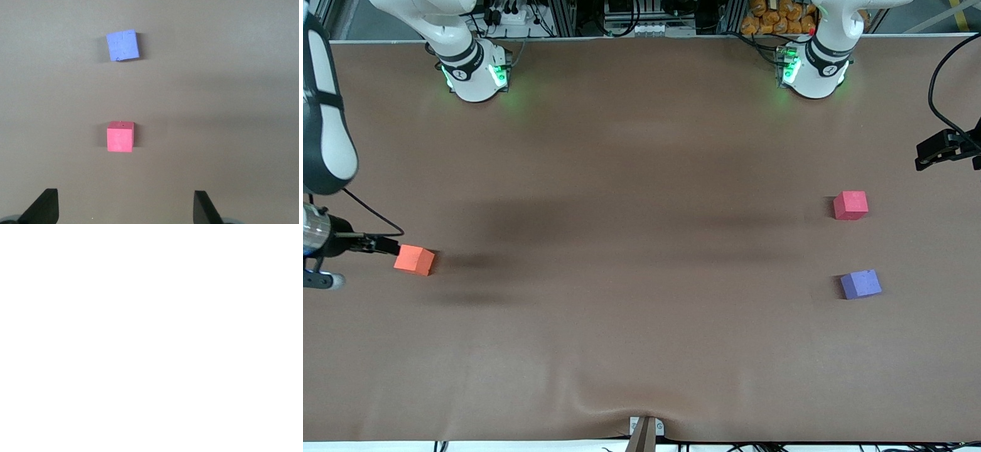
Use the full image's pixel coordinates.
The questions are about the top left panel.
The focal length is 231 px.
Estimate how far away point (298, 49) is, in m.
0.54
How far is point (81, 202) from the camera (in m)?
0.67
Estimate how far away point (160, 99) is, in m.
0.58
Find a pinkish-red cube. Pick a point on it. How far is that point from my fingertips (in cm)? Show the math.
Where the fingertips would meet: pixel (126, 203), depth ≈ 16.4 cm
Pinkish-red cube: pixel (120, 137), depth ≈ 55.0 cm
Ahead = object depth - fingertip depth = 55.0 - 16.4 = 38.6 cm
Right of the fingertips ≈ -3.9 cm
Down from the fingertips ≈ -1.4 cm
Distance = sqrt(ahead^2 + right^2 + down^2) = sqrt(38.6^2 + (-3.9)^2 + (-1.4)^2) = 38.8 cm
